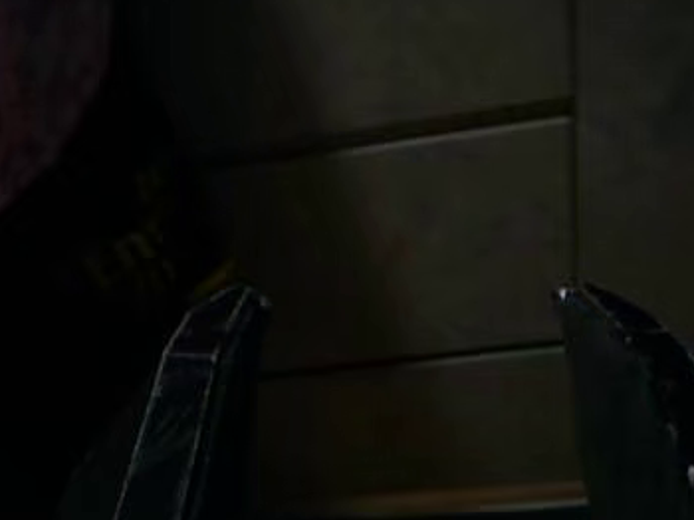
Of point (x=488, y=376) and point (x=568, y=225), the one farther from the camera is point (x=488, y=376).
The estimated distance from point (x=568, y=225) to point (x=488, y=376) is eighteen centimetres.
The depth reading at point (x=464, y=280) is sixty centimetres.
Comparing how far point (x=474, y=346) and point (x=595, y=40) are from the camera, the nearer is point (x=595, y=40).
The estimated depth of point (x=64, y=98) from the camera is thirty-five centimetres.
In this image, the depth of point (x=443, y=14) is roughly forty-five centimetres.
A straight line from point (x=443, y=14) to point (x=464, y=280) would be twenty-two centimetres long.
